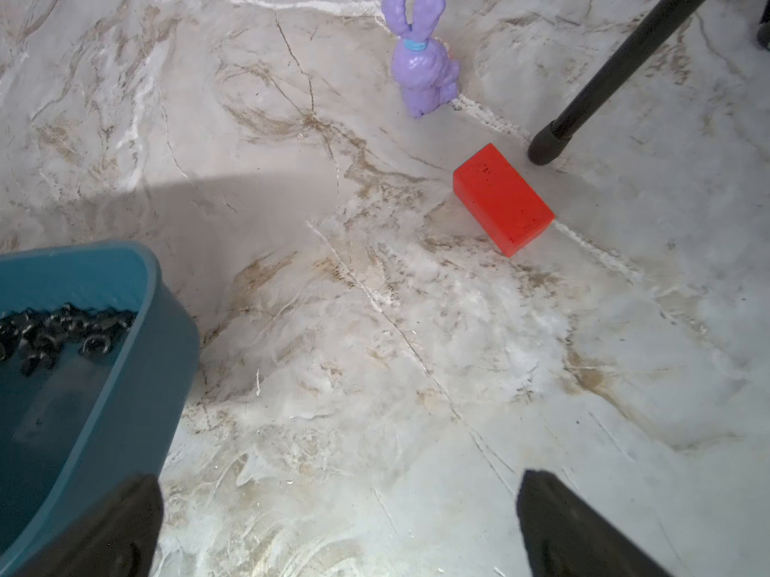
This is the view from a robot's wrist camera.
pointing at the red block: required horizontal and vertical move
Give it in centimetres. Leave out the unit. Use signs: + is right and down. 9.2, -2.4
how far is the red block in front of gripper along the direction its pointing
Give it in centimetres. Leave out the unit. 15.4
